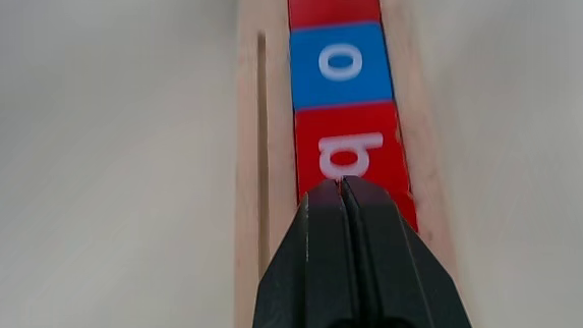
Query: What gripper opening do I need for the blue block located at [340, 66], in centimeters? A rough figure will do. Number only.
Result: 3
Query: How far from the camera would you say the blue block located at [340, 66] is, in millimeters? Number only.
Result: 128
